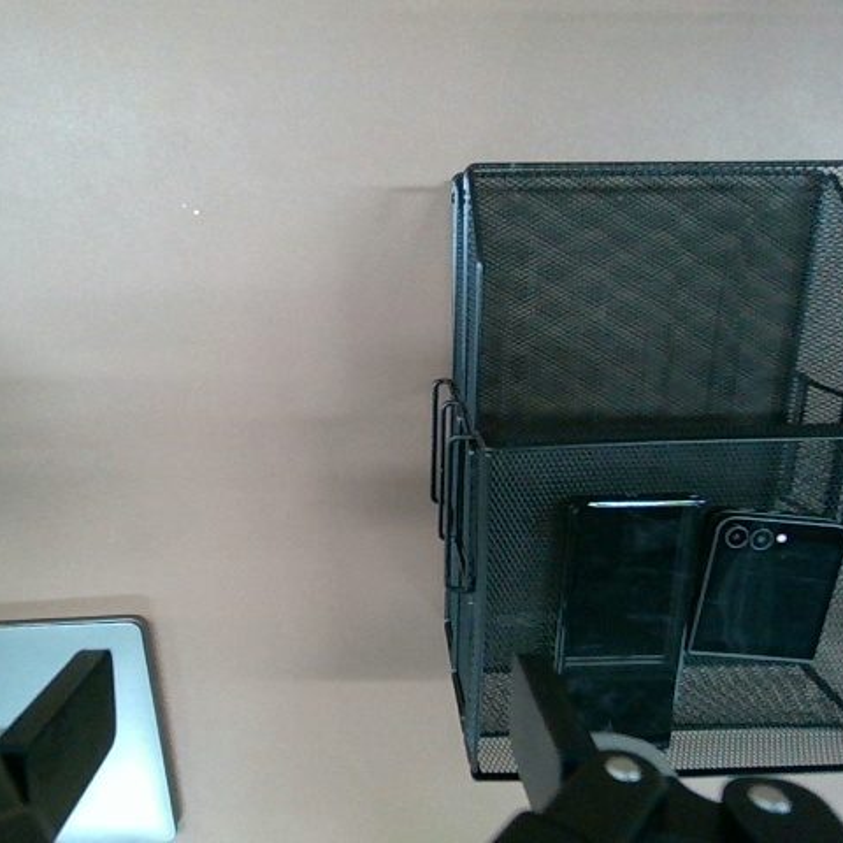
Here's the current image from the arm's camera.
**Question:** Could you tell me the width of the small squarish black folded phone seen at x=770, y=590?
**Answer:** about 0.071 metres

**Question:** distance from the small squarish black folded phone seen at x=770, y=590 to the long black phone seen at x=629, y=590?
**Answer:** about 0.075 metres

